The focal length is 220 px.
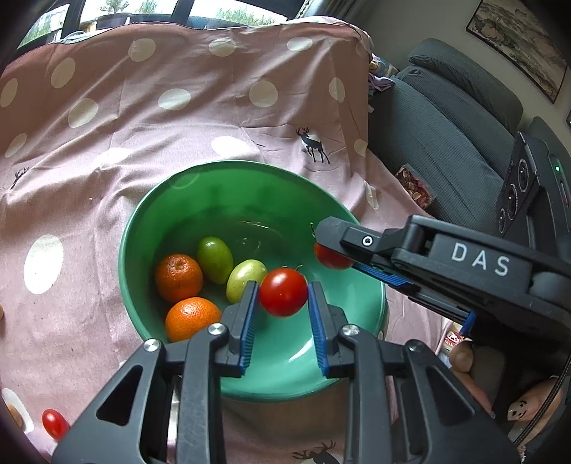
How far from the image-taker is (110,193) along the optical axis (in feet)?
0.574

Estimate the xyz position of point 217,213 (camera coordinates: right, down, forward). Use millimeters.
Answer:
(-76, -22, 232)

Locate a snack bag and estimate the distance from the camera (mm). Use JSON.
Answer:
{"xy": [416, 187], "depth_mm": 489}

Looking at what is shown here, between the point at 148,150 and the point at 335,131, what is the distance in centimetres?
41.4

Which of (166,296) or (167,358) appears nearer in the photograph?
(167,358)

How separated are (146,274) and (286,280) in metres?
0.117

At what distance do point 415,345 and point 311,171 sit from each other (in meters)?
0.381

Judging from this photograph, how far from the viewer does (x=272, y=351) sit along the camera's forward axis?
17.7cm

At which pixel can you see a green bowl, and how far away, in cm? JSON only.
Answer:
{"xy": [161, 214], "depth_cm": 16.4}

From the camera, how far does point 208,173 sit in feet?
0.635

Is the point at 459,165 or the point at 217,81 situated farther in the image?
the point at 459,165

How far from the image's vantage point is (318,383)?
10.7 centimetres

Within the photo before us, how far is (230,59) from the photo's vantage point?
385 mm

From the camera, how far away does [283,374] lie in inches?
5.97

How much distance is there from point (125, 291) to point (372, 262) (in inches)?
5.18

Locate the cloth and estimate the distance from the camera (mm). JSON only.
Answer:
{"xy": [178, 125], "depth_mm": 334}

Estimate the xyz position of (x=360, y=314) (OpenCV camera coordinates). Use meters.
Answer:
(0.063, 0.070, 0.171)

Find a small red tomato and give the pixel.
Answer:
(54, 423)

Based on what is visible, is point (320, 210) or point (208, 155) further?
point (208, 155)

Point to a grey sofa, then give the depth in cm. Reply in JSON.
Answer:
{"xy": [446, 125], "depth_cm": 52.8}

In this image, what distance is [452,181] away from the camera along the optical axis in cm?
48.4

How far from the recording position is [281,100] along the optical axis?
1.436 ft
